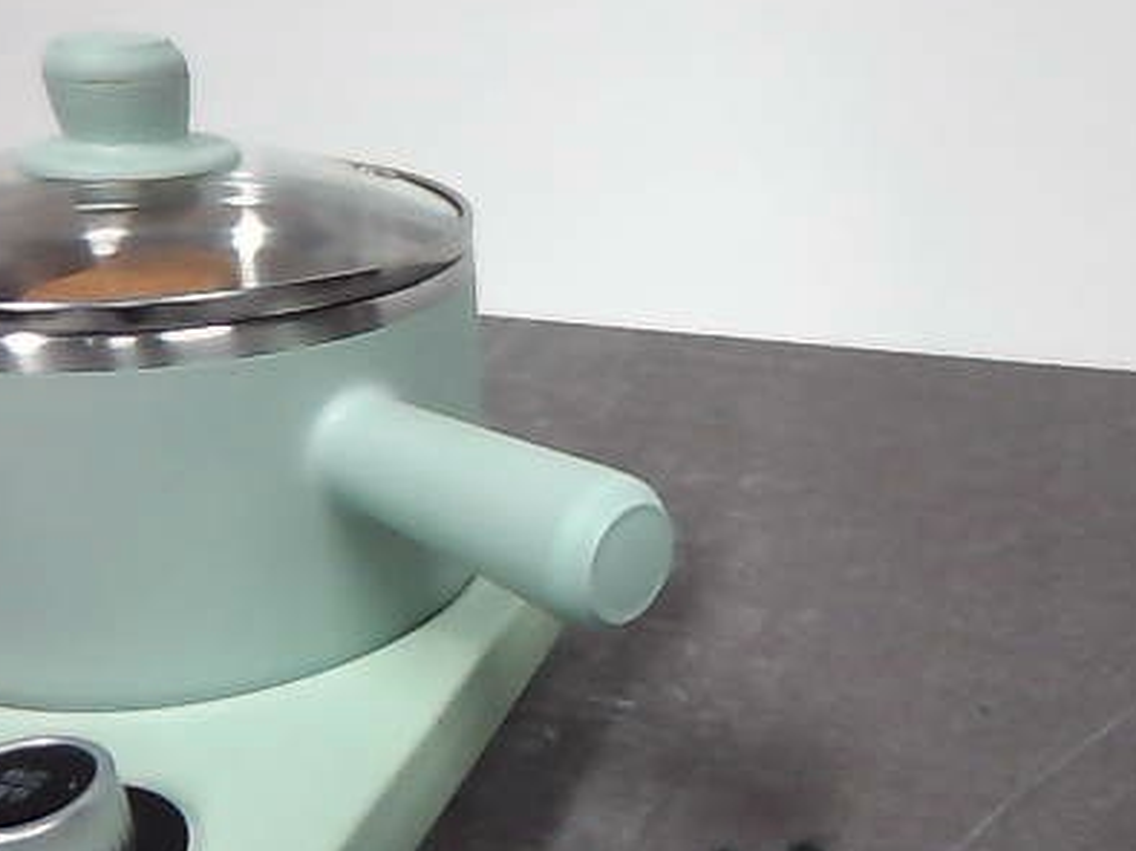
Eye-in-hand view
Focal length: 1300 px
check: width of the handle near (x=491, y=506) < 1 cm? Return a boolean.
false

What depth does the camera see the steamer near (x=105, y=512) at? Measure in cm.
around 27.1 cm

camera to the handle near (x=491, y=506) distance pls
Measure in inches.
around 10.0 in

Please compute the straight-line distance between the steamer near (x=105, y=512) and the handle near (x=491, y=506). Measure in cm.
around 8.5 cm

